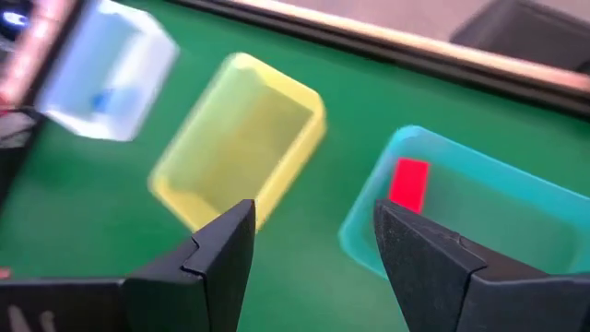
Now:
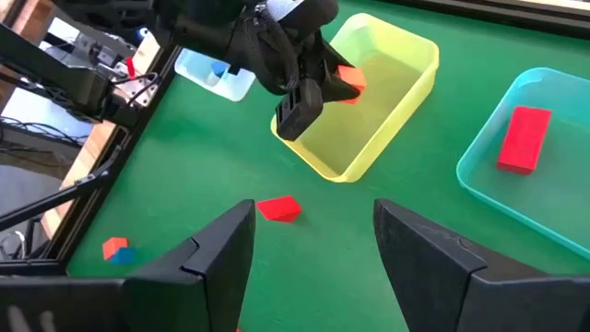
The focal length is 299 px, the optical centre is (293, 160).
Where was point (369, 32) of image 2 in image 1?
[256, 72]
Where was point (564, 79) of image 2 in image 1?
[434, 138]
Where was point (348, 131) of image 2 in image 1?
[245, 175]
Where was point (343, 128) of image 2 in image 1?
[239, 172]
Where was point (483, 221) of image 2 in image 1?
[376, 272]
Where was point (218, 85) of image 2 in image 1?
[96, 124]
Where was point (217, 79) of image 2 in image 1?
[97, 116]
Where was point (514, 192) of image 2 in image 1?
hidden
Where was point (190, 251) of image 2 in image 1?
on the gripper
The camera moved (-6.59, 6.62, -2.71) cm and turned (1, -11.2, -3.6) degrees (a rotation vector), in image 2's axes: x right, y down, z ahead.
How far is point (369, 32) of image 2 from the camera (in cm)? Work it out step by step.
Same point in image 1: (256, 72)
Lens distortion: small
Without the rotation = (256, 72) rotated by (-1, 11.2, 3.6) degrees = (320, 78)
Shift in x = 320 - 369 = -49 px
Pixels from centre = 320 - 293 = 27 px
Depth = (focal length × move right - pixels from centre × move ahead) / shift = (299 × (-6.59) - 27 × (-2.71)) / (-49) = (-1970.41 - (-73.17)) / (-49) = -1897.24 / (-49) = 38.7 cm
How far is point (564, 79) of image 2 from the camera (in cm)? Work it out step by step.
Same point in image 1: (434, 138)
Lens distortion: small
Without the rotation = (434, 138) rotated by (-1, 11.2, 3.6) degrees = (515, 153)
Shift in y = 153 - 79 = 74 px
Pixels from centre = 153 - 160 = -7 px
Depth = (focal length × move down - pixels from centre × move ahead) / shift = (299 × 6.62 - (-7) × (-2.71)) / 74 = (1979.38 - 18.97) / 74 = 1960.41 / 74 = 26.5 cm
